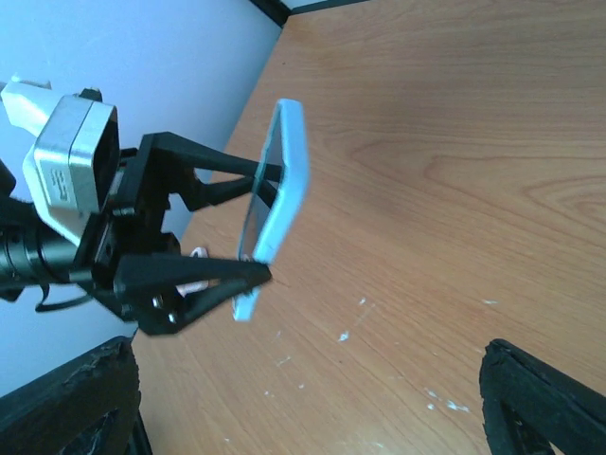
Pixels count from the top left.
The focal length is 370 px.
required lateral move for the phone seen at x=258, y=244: left
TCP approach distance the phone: 11.1 cm
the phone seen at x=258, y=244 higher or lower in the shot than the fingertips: higher
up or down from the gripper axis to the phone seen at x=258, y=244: down
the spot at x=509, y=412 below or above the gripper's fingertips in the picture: below
